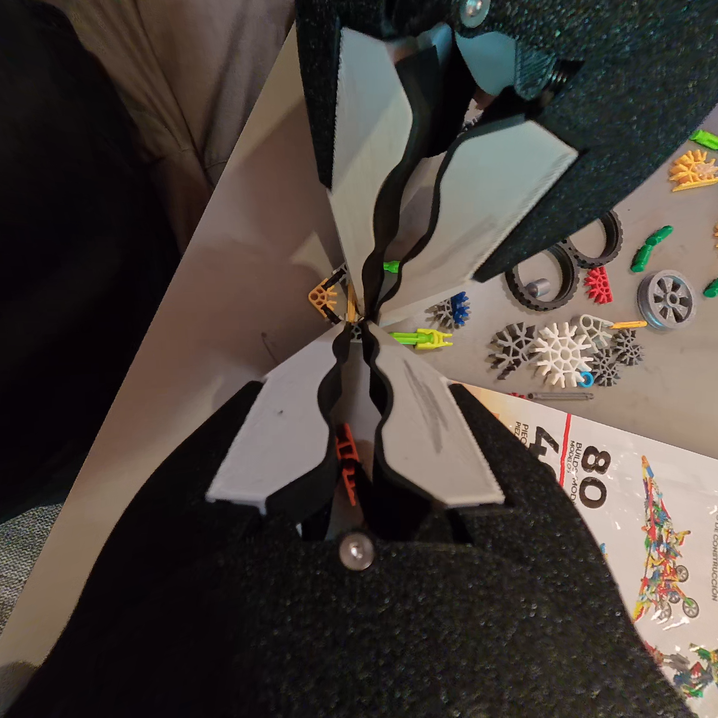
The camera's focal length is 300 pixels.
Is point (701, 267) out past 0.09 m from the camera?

Yep.

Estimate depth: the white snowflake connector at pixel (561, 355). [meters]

Roughly 0.177 m.

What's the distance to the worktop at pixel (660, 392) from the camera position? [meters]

Roughly 0.189 m.

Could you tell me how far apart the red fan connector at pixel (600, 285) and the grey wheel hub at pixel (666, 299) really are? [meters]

Roughly 0.047 m.

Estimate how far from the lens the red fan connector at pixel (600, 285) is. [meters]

Roughly 0.184 m.

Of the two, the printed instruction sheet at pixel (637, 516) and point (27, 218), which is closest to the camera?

Point (27, 218).

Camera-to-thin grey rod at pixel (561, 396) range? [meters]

Roughly 0.173 m.

